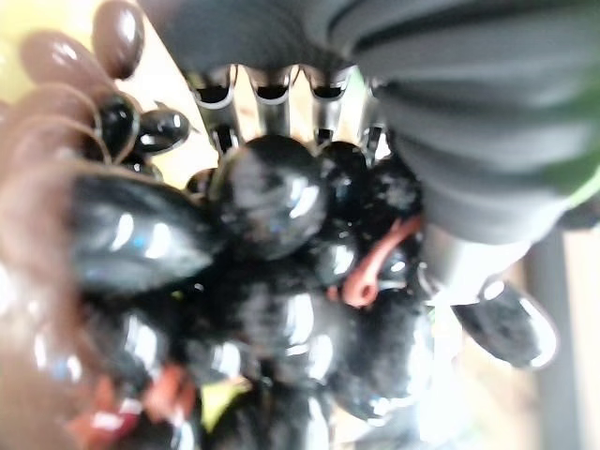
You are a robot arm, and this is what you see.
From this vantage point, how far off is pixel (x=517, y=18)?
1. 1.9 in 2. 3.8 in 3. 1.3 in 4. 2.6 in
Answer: 3
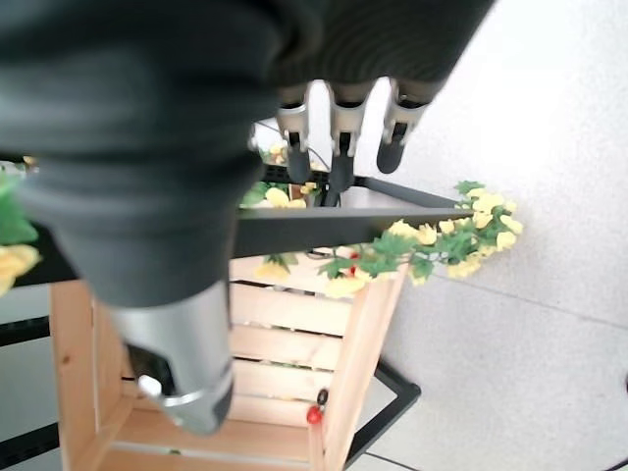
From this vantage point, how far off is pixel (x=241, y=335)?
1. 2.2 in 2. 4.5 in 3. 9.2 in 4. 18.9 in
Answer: 4
